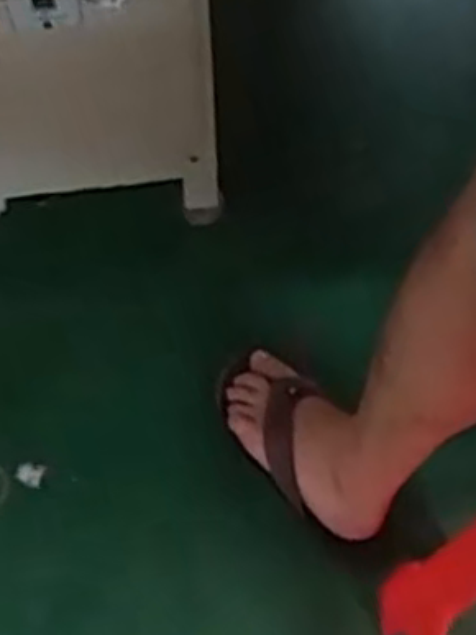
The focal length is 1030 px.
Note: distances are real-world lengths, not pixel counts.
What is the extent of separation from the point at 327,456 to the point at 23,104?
1.379 ft

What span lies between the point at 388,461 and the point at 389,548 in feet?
0.481

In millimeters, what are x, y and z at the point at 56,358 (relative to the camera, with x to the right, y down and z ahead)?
(-208, 47, 1174)

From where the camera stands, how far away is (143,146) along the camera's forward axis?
1029 millimetres

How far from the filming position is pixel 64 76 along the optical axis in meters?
0.915

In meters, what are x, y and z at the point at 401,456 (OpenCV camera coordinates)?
(0.137, 0.117, 0.862)

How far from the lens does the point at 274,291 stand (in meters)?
1.203

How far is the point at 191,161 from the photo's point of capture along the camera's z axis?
106.5 cm

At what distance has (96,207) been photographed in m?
1.095

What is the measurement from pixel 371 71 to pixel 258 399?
0.358m

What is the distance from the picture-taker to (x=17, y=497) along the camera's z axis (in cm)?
100.2

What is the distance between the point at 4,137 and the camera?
980 millimetres

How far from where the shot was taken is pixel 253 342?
121.0 centimetres

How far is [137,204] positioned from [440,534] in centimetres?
46.3

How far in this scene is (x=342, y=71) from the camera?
1.047m

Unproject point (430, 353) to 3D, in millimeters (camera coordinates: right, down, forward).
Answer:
(142, 27, 761)
